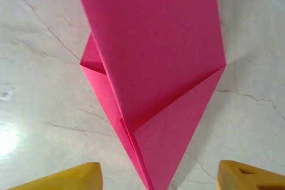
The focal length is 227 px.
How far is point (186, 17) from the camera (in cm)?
14.4
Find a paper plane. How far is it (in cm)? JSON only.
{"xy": [153, 65], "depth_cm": 13.2}
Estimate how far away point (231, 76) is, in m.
0.183
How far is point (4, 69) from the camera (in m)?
0.146
